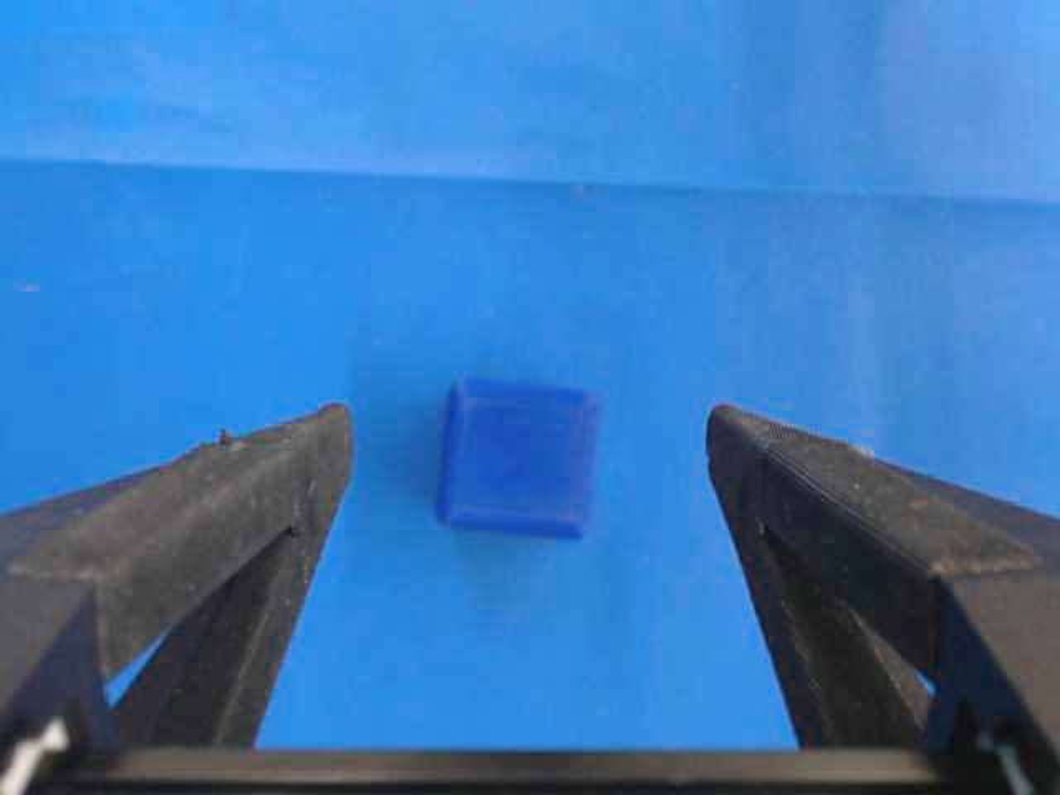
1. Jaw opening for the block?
About 0.039 m
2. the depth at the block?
About 0.264 m
